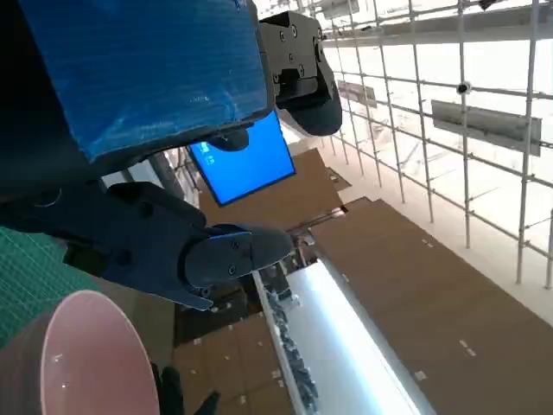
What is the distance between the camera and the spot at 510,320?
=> 2.005 m
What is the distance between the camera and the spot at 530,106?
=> 2.678 m
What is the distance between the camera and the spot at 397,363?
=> 2.037 m
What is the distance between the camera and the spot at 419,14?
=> 3.478 m
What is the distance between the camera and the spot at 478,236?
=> 3.389 m
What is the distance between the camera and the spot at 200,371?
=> 2.281 m
